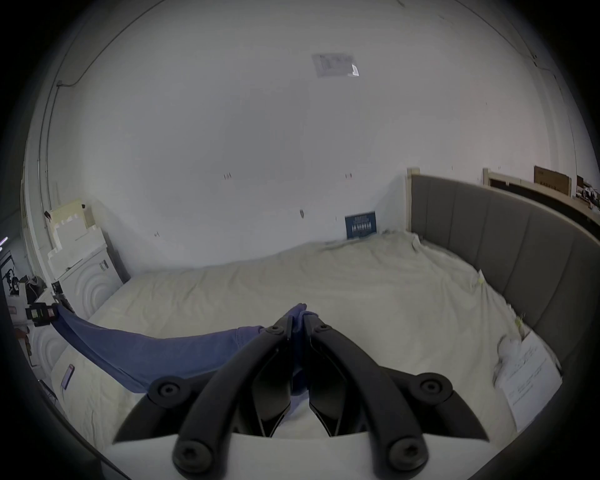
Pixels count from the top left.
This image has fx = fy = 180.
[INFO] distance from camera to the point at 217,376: 0.048 m
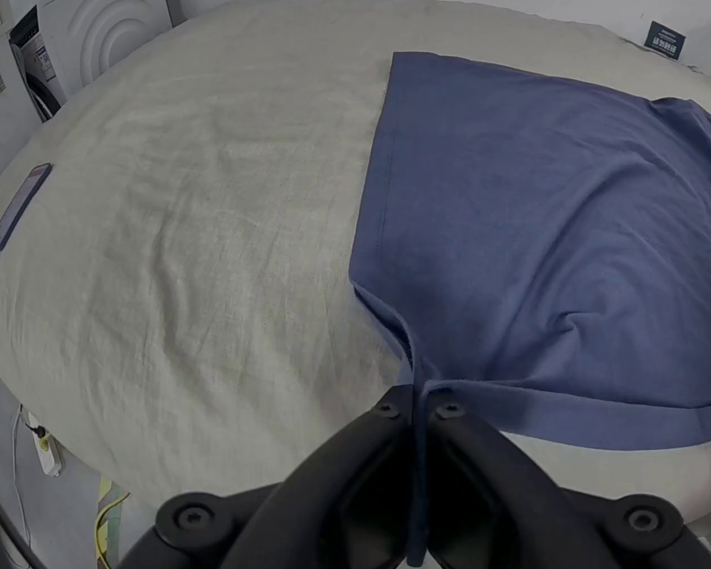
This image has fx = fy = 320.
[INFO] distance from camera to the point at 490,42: 0.415 m
